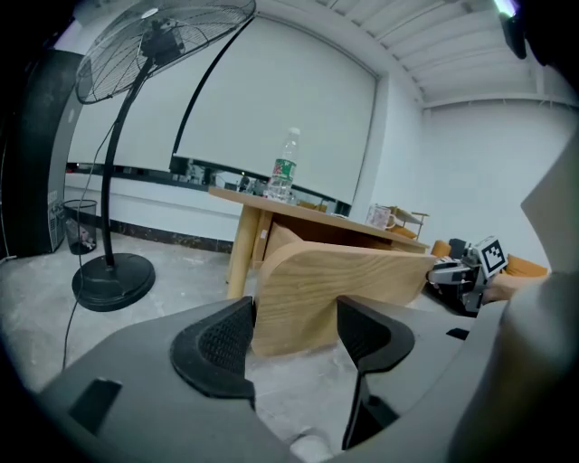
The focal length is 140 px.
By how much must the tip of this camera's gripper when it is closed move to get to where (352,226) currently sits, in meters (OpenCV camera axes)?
(0.100, -0.060, 0.122)

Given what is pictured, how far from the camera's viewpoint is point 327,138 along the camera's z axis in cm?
114.2

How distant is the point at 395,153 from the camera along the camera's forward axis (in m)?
1.207

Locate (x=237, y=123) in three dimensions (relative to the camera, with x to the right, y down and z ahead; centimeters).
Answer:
(-42.3, -83.5, 86.2)

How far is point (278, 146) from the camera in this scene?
1024mm

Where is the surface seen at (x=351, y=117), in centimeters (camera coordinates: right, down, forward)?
(64.0, -122.4, 115.2)

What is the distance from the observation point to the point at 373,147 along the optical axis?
1.234 m

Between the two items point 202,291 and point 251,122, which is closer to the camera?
point 202,291

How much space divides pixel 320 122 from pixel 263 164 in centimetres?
69.2

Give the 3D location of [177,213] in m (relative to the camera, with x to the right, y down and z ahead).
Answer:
(-0.748, -0.109, 0.741)

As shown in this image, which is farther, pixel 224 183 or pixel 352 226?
pixel 224 183

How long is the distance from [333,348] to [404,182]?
1.895 m

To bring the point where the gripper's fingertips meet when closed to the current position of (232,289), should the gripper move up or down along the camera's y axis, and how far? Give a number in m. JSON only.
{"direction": "down", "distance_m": 0.080}

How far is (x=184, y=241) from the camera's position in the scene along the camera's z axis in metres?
0.798

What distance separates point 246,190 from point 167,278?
861mm

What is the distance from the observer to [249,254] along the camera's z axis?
265 mm

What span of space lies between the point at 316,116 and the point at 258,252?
1393 mm

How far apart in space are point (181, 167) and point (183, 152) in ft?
0.396

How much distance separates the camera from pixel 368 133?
50.22 inches

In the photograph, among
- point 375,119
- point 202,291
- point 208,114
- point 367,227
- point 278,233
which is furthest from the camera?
point 375,119

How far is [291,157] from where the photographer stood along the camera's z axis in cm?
35.5

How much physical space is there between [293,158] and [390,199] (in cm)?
148.7

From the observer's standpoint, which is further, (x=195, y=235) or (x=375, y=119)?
(x=375, y=119)

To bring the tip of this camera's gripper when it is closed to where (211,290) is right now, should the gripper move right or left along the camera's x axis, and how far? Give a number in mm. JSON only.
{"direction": "left", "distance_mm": 385}

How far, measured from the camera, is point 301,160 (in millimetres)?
1126

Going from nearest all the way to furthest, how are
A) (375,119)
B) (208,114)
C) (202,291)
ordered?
1. (202,291)
2. (208,114)
3. (375,119)

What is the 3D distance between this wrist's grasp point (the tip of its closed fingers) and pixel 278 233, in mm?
125
